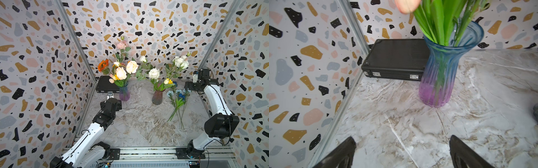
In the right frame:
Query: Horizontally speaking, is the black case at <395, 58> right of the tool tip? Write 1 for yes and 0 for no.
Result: 0
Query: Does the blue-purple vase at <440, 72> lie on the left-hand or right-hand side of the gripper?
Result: Right
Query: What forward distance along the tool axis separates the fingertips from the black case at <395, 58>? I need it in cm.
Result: Approx. 33.6 cm
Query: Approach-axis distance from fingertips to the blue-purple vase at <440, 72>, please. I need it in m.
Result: Approx. 0.145 m
